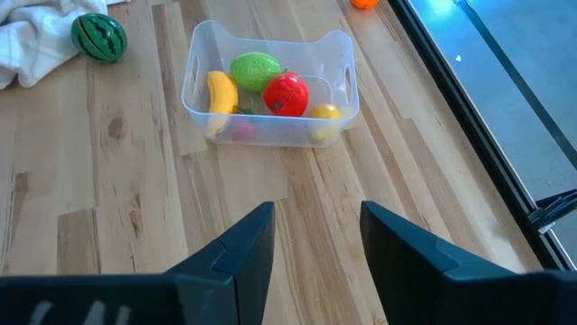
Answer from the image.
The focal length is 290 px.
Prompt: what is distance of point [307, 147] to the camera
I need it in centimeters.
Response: Point [307, 147] sits about 39.4 cm away.

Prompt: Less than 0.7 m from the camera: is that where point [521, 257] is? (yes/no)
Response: yes

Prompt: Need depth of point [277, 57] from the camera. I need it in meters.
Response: Roughly 0.425 m.

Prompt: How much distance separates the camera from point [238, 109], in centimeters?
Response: Maybe 39.6 cm.

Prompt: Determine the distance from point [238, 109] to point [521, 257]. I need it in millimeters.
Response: I get 410 mm.

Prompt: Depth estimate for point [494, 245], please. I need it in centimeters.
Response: 36.6 cm from the camera.

